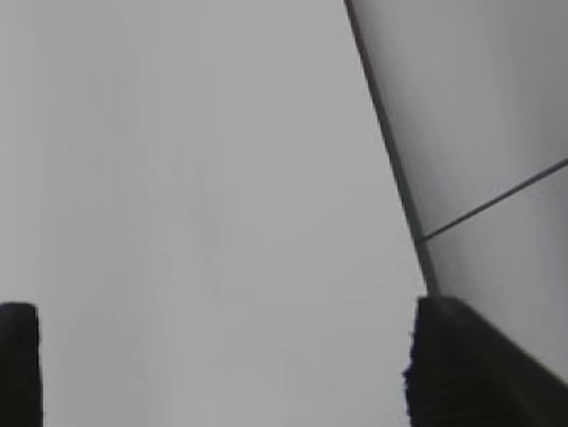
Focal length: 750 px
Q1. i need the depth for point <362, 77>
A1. 557 millimeters

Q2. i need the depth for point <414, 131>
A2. 588 millimeters

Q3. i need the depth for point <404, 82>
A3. 589 millimeters

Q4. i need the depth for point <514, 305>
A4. 541 millimeters

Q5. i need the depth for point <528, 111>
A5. 490 millimeters

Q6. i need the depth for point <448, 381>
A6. 106 millimeters

